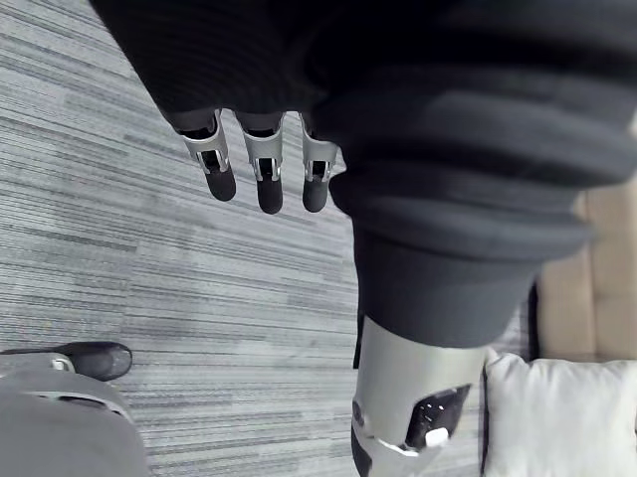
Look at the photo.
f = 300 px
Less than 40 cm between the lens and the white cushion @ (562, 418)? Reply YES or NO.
NO
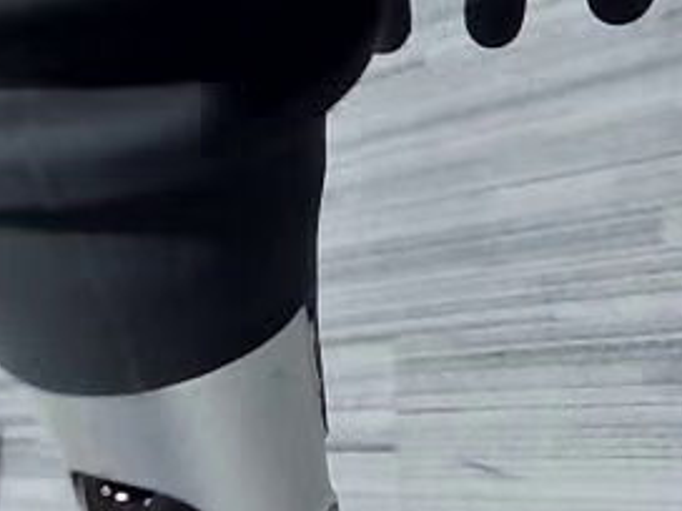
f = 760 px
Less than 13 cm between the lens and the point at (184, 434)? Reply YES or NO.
YES
